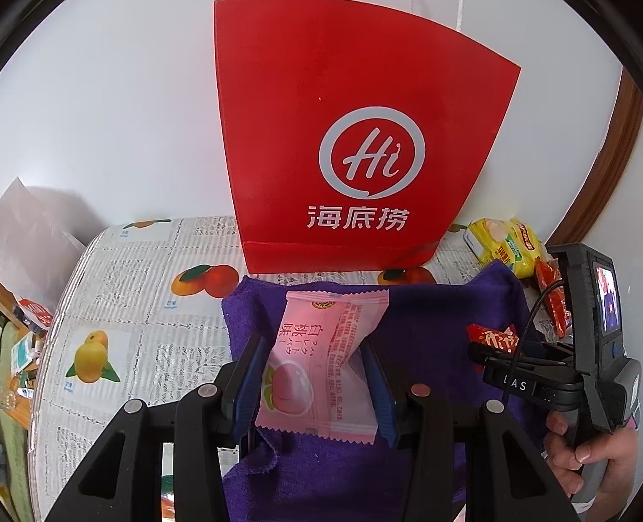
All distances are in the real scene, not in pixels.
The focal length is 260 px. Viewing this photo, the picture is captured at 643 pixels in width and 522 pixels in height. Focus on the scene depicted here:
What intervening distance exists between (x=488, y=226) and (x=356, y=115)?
11.43 inches

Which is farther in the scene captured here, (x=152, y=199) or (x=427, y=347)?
(x=152, y=199)

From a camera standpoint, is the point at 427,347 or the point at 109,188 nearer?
the point at 427,347

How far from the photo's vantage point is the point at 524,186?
353 mm

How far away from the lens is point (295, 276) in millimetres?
291

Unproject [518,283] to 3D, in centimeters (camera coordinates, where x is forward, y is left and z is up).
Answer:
(26.0, -25.3, -2.5)

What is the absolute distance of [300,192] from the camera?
208 mm

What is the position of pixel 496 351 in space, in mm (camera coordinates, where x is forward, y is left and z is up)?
(174, -151, -75)

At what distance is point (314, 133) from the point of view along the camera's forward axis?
0.544 ft

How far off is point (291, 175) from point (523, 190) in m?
0.438

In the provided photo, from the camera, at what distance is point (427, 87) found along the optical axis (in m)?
0.138

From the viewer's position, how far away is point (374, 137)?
0.170 metres

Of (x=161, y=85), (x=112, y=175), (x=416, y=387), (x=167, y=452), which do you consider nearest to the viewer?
(x=416, y=387)

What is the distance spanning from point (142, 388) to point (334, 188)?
255 mm

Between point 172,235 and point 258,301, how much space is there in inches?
7.62

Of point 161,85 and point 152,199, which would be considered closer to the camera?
point 161,85

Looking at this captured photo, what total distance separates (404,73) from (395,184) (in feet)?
0.312

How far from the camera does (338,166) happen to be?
189mm

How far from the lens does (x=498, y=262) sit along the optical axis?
281 millimetres

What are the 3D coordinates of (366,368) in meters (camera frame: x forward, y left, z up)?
(0.093, -0.018, -0.041)

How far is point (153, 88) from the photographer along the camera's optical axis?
19.9 centimetres

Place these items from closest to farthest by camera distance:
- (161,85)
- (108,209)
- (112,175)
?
(161,85)
(112,175)
(108,209)

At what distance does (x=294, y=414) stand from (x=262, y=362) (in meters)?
0.026
